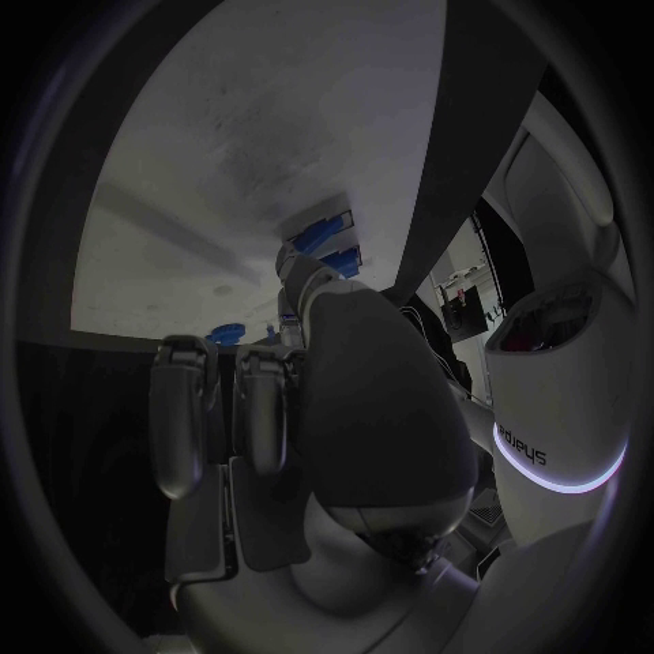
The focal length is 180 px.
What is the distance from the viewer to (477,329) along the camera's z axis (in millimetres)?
1295

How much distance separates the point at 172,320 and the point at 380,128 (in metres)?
0.267

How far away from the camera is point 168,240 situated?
9.0 centimetres

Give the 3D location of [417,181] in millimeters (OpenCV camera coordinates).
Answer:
(80, -96, 123)

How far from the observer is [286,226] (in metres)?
0.134

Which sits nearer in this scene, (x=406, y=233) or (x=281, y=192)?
(x=281, y=192)

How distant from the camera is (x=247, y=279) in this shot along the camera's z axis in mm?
170

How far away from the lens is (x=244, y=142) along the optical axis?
0.223 feet

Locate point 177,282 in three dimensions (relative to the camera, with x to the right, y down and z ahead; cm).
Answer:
(-12.6, -3.1, 13.1)

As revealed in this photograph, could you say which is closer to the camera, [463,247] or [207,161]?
[207,161]

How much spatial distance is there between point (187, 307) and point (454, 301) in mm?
1958

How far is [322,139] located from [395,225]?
123 mm

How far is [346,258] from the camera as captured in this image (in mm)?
159

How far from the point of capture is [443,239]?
0.782 ft

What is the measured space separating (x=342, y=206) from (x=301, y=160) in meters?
0.052

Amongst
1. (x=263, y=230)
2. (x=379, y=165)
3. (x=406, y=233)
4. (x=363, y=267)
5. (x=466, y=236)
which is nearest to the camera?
(x=379, y=165)

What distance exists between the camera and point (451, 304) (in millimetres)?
1529

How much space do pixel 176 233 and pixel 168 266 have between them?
0.032 meters

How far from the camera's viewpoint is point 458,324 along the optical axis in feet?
4.785

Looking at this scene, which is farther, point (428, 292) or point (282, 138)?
point (428, 292)

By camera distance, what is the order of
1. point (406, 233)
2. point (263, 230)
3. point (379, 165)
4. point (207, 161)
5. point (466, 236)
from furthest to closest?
point (466, 236) → point (406, 233) → point (263, 230) → point (379, 165) → point (207, 161)

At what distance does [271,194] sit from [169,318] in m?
0.185

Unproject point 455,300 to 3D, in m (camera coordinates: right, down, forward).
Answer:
(1.289, -0.198, 1.483)
